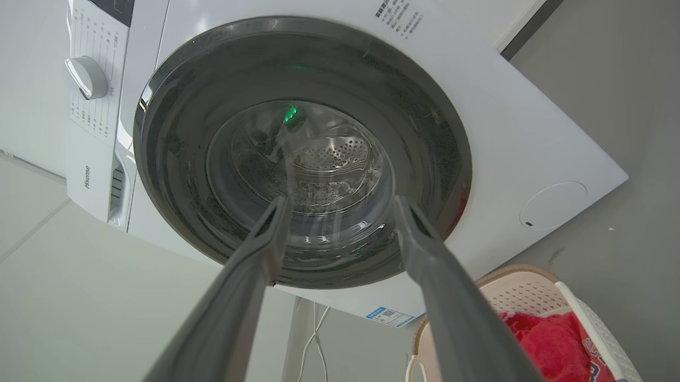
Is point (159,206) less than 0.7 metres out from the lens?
Yep.

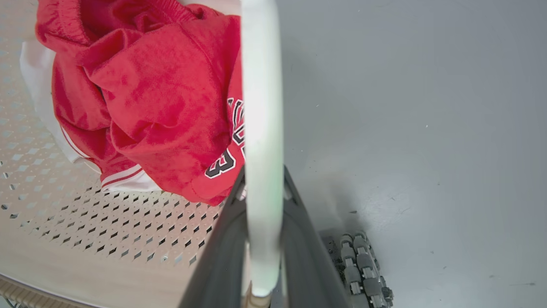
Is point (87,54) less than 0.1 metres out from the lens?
Nope.

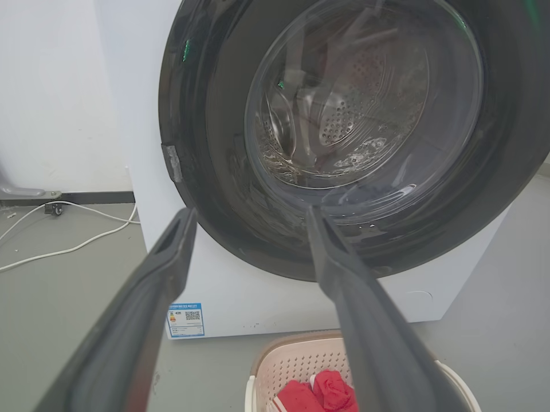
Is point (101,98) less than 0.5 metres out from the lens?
Nope.

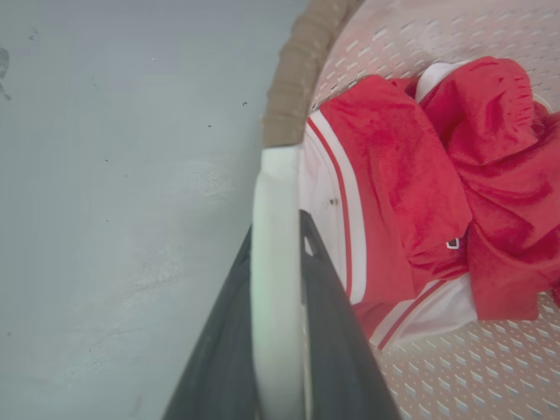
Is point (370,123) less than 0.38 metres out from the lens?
Yep.

